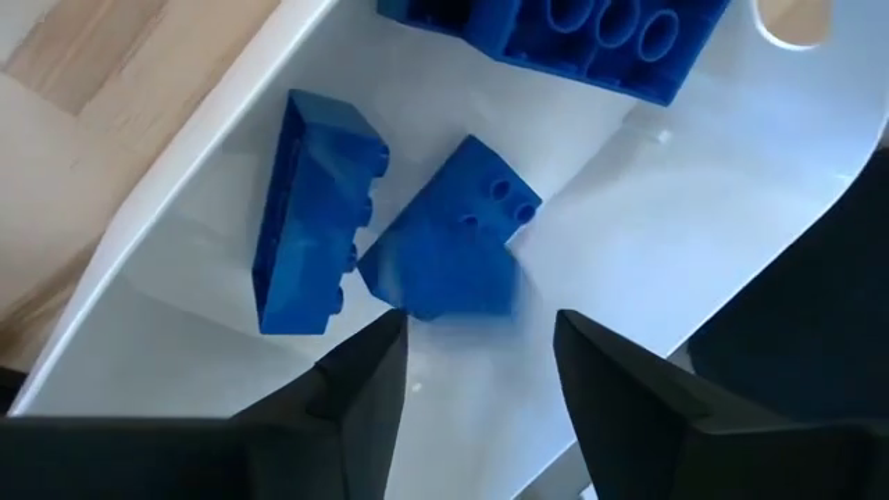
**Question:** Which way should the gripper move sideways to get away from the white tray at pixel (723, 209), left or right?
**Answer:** Left

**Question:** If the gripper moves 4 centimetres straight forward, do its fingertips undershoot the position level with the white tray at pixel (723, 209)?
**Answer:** Yep

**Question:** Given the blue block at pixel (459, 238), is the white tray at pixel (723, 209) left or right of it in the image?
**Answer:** Right

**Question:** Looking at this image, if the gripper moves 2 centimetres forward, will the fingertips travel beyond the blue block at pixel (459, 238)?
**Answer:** Nope

